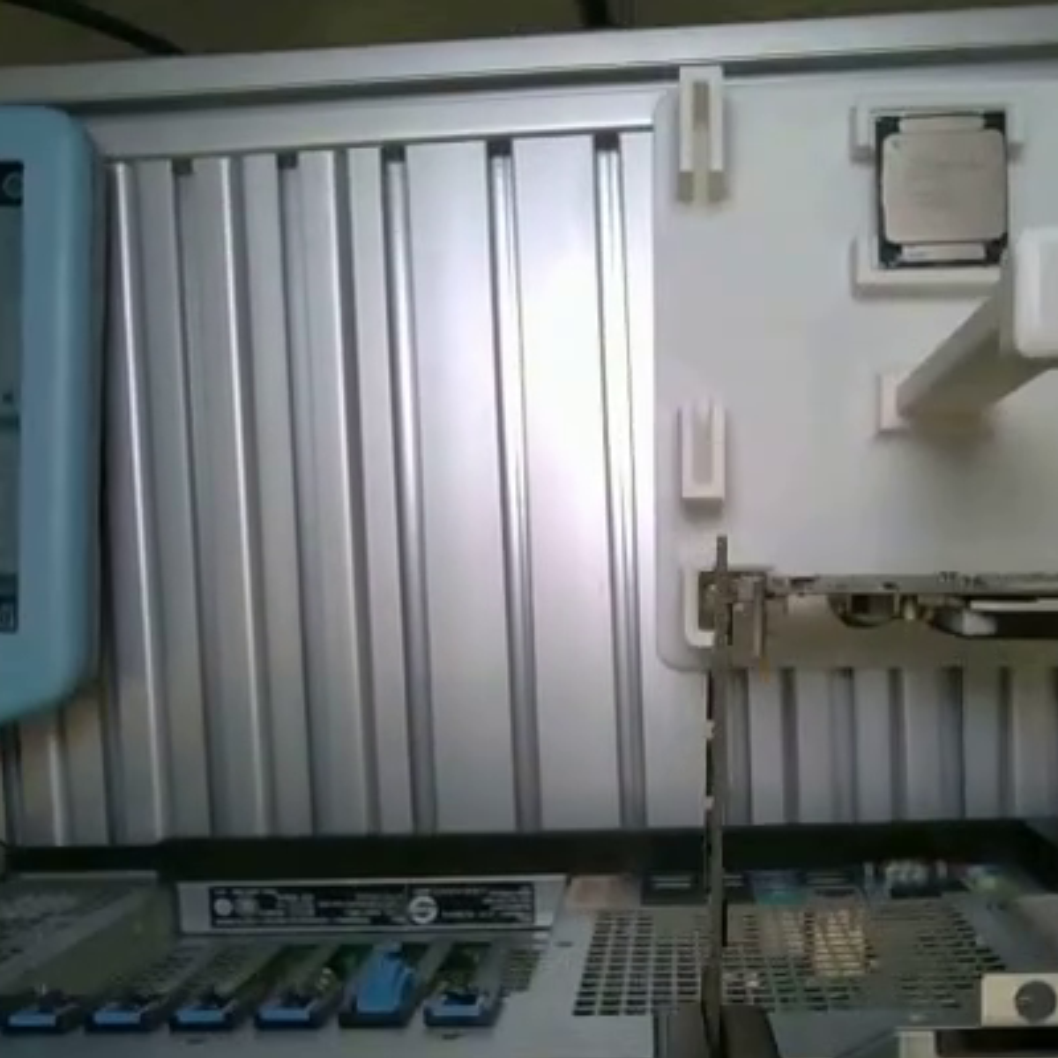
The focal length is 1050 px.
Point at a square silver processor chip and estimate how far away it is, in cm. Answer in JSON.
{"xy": [940, 157], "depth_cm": 35.1}
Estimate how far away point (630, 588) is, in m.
0.384
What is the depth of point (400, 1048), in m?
0.237
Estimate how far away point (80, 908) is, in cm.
34.4
